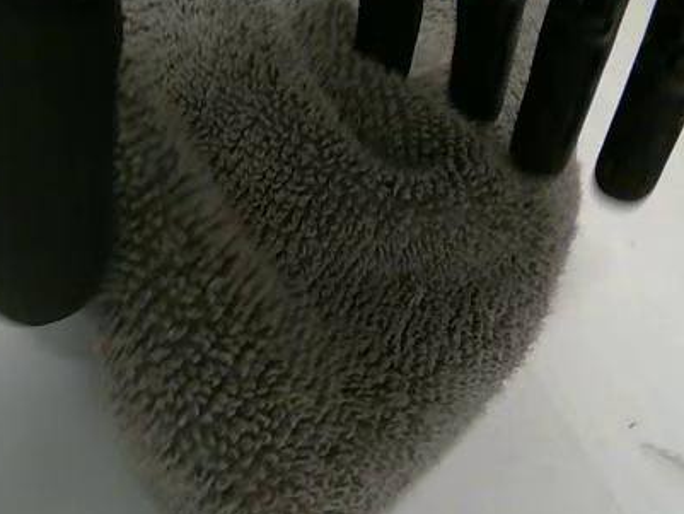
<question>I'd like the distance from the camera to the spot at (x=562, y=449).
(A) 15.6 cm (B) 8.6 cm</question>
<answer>A</answer>
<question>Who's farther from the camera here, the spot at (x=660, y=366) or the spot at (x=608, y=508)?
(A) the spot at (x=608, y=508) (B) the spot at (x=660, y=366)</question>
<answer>B</answer>
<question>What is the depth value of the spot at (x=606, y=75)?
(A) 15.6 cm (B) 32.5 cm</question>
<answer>B</answer>
